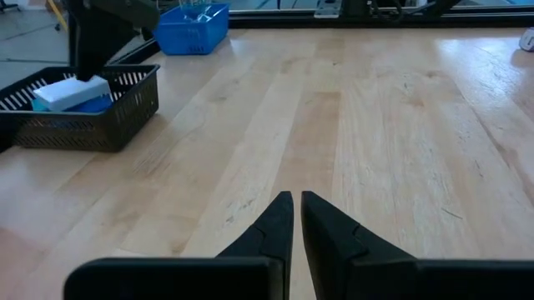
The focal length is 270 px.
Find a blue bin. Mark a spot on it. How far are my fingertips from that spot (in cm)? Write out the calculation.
Where the fingertips would meet: at (294, 200), depth ≈ 11.0 cm
Blue bin: at (186, 37), depth ≈ 46.0 cm
Ahead = object depth - fingertip depth = 46.0 - 11.0 = 35.0 cm
Right of the fingertips ≈ -15.1 cm
Down from the fingertips ≈ -21.6 cm
Total distance = √(ahead² + right² + down²) = √(35.0² + (-15.1)² + (-21.6)²) = 43.8 cm
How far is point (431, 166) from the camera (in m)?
0.23
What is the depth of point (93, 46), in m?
0.25
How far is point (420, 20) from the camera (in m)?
0.50
